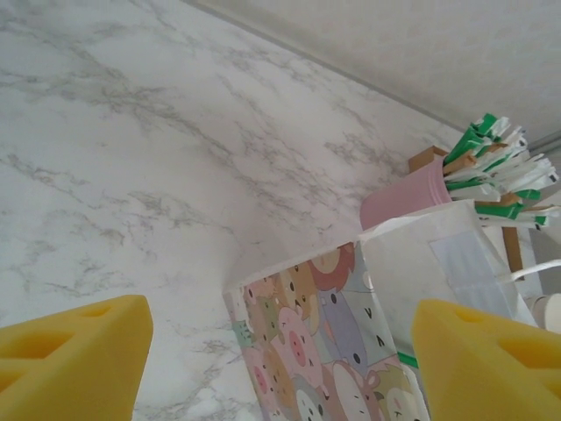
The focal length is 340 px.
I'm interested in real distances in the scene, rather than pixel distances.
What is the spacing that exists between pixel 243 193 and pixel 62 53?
0.916 feet

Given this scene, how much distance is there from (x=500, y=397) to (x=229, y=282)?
37.6 cm

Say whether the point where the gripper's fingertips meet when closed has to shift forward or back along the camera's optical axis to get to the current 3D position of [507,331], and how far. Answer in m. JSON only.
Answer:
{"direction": "back", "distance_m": 0.024}

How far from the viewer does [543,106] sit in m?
0.72

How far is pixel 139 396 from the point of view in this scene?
0.34 m

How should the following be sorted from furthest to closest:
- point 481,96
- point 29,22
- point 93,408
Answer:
point 481,96 → point 29,22 → point 93,408

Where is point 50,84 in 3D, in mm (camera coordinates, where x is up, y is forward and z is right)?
(146, 396, -268)

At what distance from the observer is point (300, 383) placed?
0.899ft

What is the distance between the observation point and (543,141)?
2.697 feet

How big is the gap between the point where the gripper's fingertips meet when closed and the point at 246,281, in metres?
0.26

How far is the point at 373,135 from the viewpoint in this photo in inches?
24.70

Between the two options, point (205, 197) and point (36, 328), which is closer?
point (36, 328)

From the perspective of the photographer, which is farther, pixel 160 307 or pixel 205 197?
pixel 205 197

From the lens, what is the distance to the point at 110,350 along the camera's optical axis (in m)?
0.07

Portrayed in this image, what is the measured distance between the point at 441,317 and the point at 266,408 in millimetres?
345

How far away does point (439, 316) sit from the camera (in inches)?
3.17

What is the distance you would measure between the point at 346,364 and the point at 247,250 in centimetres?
25.1

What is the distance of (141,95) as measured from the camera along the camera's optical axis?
1.456ft

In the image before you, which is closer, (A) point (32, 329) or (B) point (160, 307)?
(A) point (32, 329)

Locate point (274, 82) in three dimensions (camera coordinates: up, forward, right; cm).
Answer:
(20.7, 55.7, -0.7)

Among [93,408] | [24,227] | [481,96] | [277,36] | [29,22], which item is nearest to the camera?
[93,408]

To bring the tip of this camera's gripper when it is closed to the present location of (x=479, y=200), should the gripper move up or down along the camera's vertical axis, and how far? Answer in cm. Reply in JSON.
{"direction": "up", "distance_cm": 4.0}

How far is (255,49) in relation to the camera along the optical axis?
22.12 inches

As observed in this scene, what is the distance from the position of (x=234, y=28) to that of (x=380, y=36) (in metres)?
0.25

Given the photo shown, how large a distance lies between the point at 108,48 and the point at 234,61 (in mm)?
180

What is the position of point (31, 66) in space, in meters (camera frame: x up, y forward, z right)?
(0.166, 0.392, -0.288)

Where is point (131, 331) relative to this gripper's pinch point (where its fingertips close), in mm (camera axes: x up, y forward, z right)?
(0, -12, -37)
